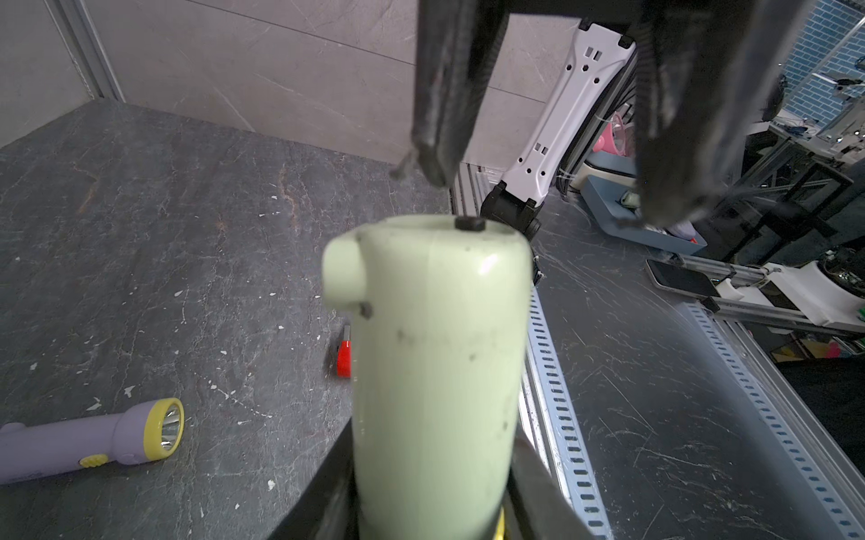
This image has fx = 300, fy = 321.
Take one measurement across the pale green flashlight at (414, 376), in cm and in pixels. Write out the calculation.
True span ≈ 3.6 cm
Edge pixels: (351, 376), (521, 376)
Span in the image = 521 - 351 = 170 px
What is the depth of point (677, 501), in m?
0.356
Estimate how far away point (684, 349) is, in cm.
52.3
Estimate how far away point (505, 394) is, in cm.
6.2
